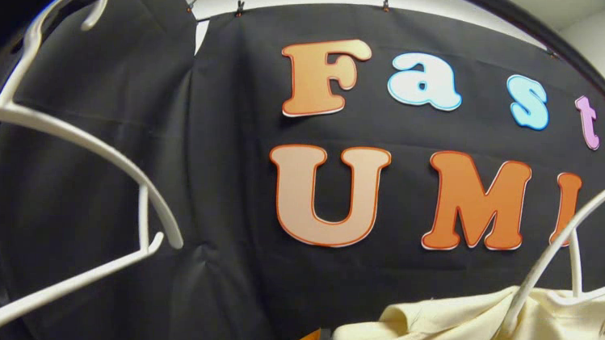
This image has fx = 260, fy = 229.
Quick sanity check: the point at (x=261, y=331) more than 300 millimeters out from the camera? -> Yes
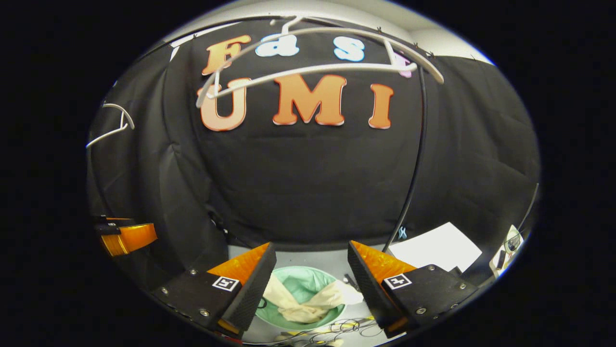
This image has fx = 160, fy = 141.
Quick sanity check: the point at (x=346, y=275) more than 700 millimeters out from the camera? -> Yes
